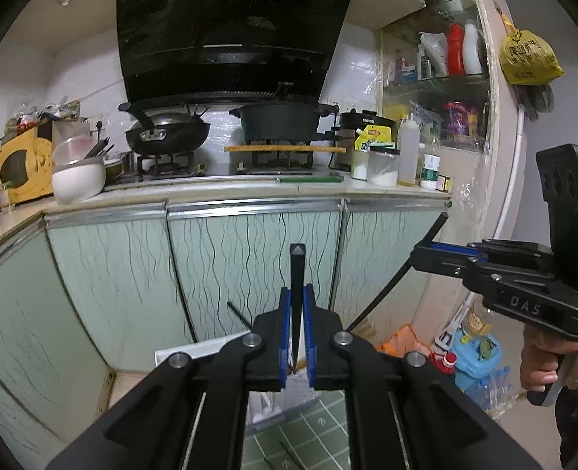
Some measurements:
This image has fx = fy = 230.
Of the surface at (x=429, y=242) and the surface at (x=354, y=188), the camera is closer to the surface at (x=429, y=242).
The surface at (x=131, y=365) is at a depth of 656 millimetres.
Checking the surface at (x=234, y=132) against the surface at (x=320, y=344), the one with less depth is the surface at (x=320, y=344).
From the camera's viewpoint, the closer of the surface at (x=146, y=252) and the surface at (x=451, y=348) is the surface at (x=146, y=252).
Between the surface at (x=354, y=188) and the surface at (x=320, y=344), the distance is 570 millimetres.
